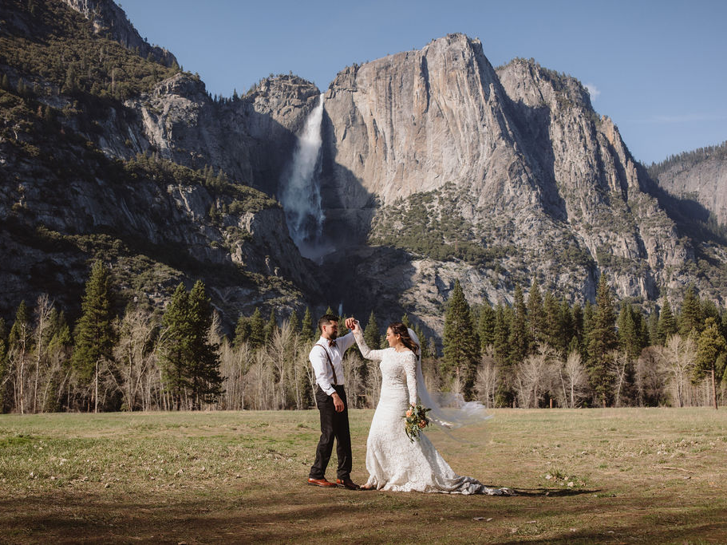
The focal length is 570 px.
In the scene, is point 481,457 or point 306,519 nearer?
point 306,519

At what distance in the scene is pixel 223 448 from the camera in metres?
15.3

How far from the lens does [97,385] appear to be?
51.9m

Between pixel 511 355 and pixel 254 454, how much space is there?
69705 millimetres

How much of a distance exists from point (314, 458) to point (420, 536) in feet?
28.0

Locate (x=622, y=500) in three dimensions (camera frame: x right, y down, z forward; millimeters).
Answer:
(4052, 3580, 8881)

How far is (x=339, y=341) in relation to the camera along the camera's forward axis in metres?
10.8

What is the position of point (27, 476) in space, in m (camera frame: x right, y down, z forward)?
(-5.70, 3.47, 9.64)

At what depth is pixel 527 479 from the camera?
39.8 feet

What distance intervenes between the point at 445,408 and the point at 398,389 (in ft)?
4.08

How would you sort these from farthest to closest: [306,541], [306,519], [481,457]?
[481,457] → [306,519] → [306,541]

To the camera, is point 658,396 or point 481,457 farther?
point 658,396

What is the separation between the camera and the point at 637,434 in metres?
21.1

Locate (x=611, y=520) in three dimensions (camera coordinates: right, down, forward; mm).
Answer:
(3122, 3125, 7129)

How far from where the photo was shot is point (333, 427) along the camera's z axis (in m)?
10.2

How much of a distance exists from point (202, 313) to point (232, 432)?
35489mm

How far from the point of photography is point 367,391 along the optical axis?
261 ft

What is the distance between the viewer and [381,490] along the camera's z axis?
32.1 ft

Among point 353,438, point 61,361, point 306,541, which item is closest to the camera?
point 306,541

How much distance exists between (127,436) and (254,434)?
5475mm

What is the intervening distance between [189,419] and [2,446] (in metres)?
18.1

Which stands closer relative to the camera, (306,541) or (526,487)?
(306,541)

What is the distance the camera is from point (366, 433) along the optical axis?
76.0 feet
